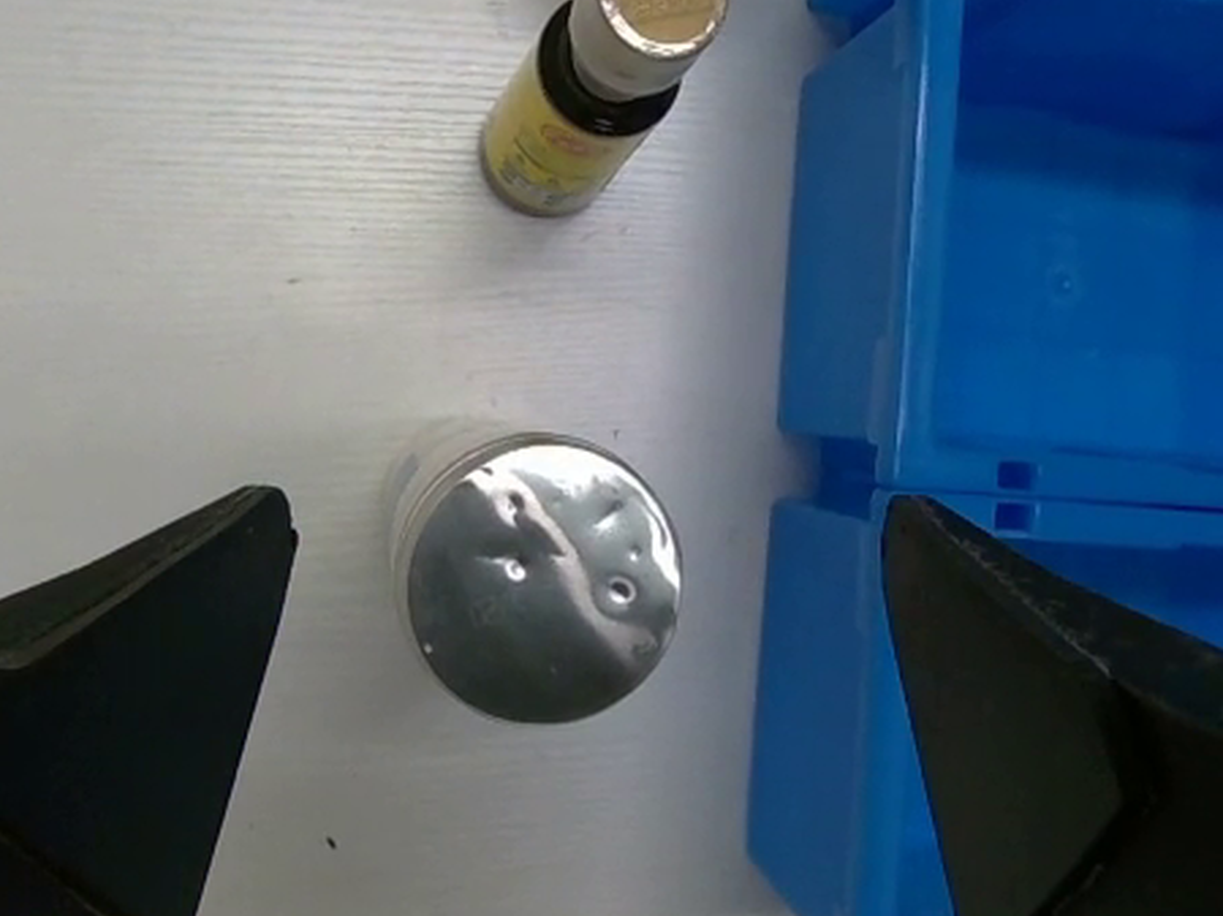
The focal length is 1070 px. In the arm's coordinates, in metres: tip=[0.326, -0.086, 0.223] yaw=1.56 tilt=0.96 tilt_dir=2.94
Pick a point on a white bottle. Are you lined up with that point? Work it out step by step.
White bottle: at (544, 580)
Spot straight below the gripper: (511, 496)
Offset right in the image: about 0.006 m
Offset up in the image: about -0.016 m
Image right, in the arm's axes = (cos(yaw), sin(yaw)) = (cos(1.56), sin(1.56)) = (0.011, 1.000)
Image up, in the arm's axes = (-sin(yaw), cos(yaw)) = (-1.000, 0.011)
Move = offset right * image right + offset up * image up = 0.006 * (0.011, 1.000) + (-0.016) * (-1.000, 0.011) = (0.016, 0.006) m
Goal = tip + move = (0.326, -0.086) + (0.016, 0.006) = (0.342, -0.080) m
Length of the move = sqrt(0.016^2 + 0.006^2) = 0.017 m
Lined up (within 0.02 m)? 0.017 < 0.02, so yes
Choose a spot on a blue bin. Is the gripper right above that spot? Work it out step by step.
Blue bin: at (1129, 278)
Spot straight below the gripper: (511, 496)
Offset right in the image: about 0.263 m
Offset up in the image: about 0.075 m
Image right, in the arm's axes = (cos(yaw), sin(yaw)) = (cos(1.56), sin(1.56)) = (0.011, 1.000)
Image up, in the arm's axes = (-sin(yaw), cos(yaw)) = (-1.000, 0.011)
Move = offset right * image right + offset up * image up = 0.263 * (0.011, 1.000) + 0.075 * (-1.000, 0.011) = (-0.072, 0.264) m
Goal = tip + move = (0.326, -0.086) + (-0.072, 0.264) = (0.254, 0.178) m
Length of the move = sqrt((-0.072)^2 + 0.264^2) = 0.274 m
Lined up (within 0.02 m)? 0.274 >= 0.02, so no
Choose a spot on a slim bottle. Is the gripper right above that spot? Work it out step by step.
Slim bottle: at (599, 72)
Spot straight below the gripper: (511, 496)
Offset right in the image: about 0.020 m
Offset up in the image: about 0.089 m
Image right, in the arm's axes = (cos(yaw), sin(yaw)) = (cos(1.56), sin(1.56)) = (0.011, 1.000)
Image up, in the arm's axes = (-sin(yaw), cos(yaw)) = (-1.000, 0.011)
Move = offset right * image right + offset up * image up = 0.020 * (0.011, 1.000) + 0.089 * (-1.000, 0.011) = (-0.089, 0.021) m
Goal = tip + move = (0.326, -0.086) + (-0.089, 0.021) = (0.237, -0.065) m
Length of the move = sqrt((-0.089)^2 + 0.021^2) = 0.091 m
Lined up (within 0.02 m)? 0.091 >= 0.02, so no
